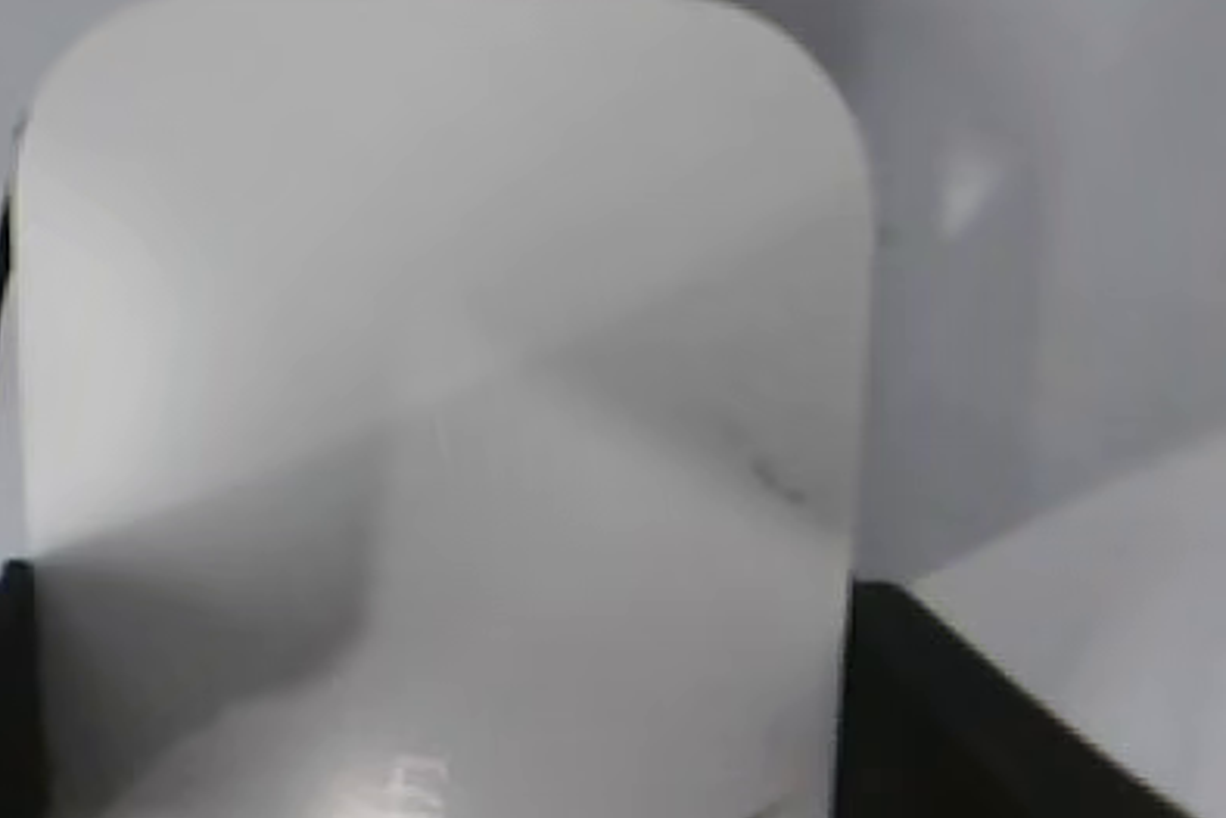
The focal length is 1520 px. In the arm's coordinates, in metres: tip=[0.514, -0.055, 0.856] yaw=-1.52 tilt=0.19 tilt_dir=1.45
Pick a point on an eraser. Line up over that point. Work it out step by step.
Eraser: at (434, 576)
Spot straight below the gripper: (424, 682)
Error right in the picture ~ 0.003 m
Error up in the picture ~ 0.015 m
Picture right, in the arm's axes = (cos(yaw), sin(yaw)) = (cos(-1.52), sin(-1.52)) = (0.051, -0.999)
Picture up, in the arm's axes = (-sin(yaw), cos(yaw)) = (0.999, 0.051)
Move = error right * picture right + error up * picture up = 0.003 * (0.051, -0.999) + 0.015 * (0.999, 0.051) = (0.015, -0.002) m
Target = tip + move = (0.514, -0.055) + (0.015, -0.002) = (0.529, -0.057) m
Length of the move = sqrt(0.015**2 + (-0.002)**2) = 0.015 m
Lined up before moving (within 0.02 m)? 0.015 < 0.02, so yes
